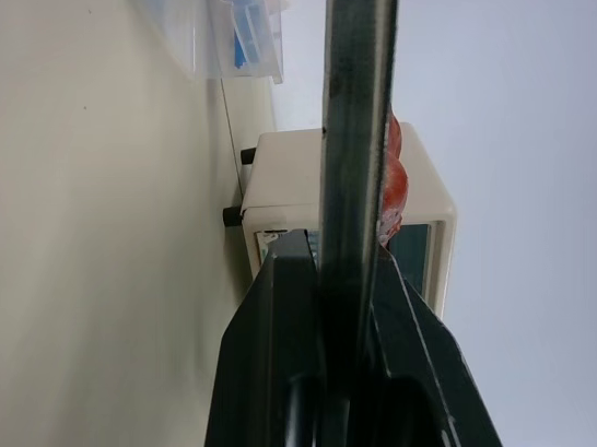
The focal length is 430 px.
Operator: Roughly how far is the spot at [352, 305] from the spot at [451, 356] in the actual scene?
Robot: about 0.6 inches
Operator: Depth reading at the spot at [320, 319]?
Robot: about 2.5 inches
Operator: Can you tell how far the spot at [442, 333] is from the camera?
Robot: about 2.6 inches
Operator: Find the depth of the spot at [352, 305].
Robot: about 2.4 inches
